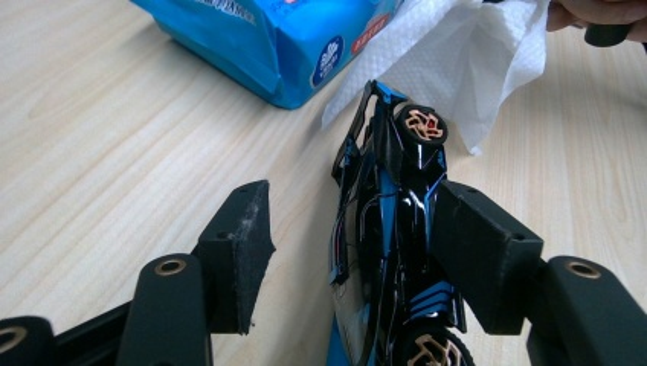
distance camera to the toy race car at 389,229 (centimetres) = 9.8
point 208,86 depth (from camera) (centimetres) = 21.6
depth at point 110,80 (centimetres) = 20.4
point 469,170 distance to camera (centimetres) = 21.5
point 330,109 vs point 347,70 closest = point 330,109
point 139,46 depth (from camera) (centimetres) = 22.6
